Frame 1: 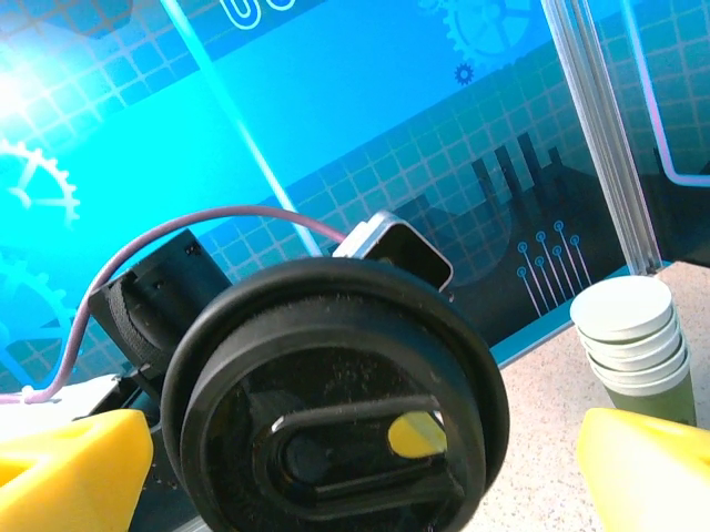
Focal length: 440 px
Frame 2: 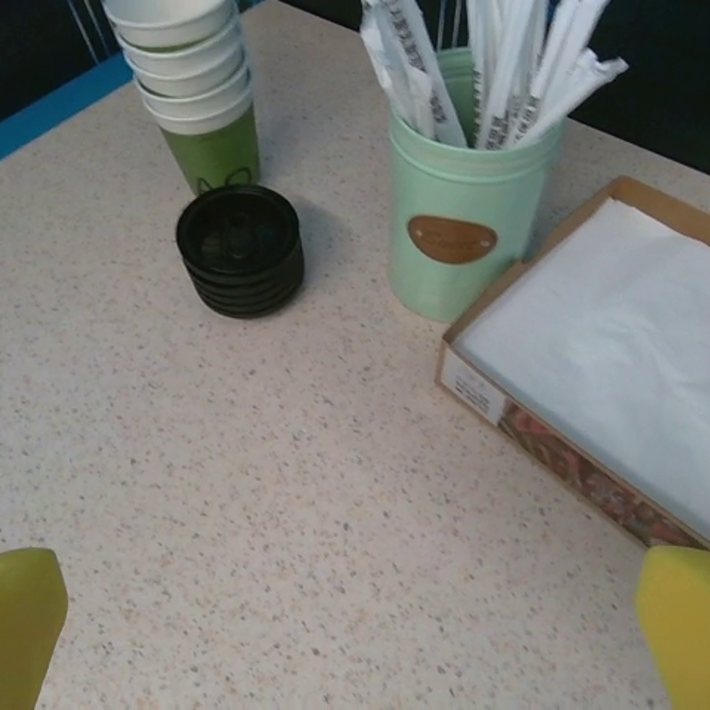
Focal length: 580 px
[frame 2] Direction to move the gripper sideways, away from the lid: right.
